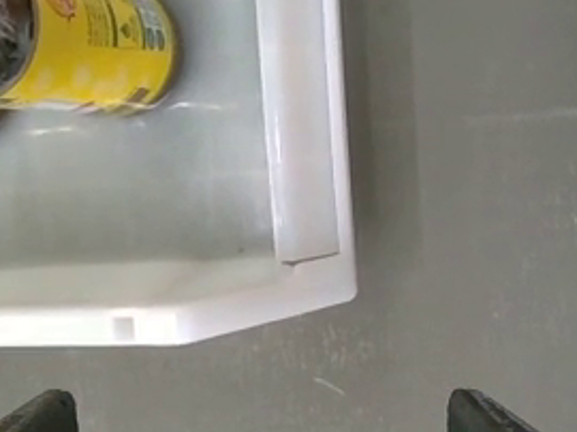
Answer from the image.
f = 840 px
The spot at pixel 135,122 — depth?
It's 29 cm away.

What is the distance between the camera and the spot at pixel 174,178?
Approximately 29 cm.

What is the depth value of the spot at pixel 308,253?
The camera is 25 cm from the spot at pixel 308,253.

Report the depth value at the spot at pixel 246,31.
Estimated at 28 cm.

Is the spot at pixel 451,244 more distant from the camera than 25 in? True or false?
false

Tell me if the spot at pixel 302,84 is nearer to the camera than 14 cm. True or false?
false

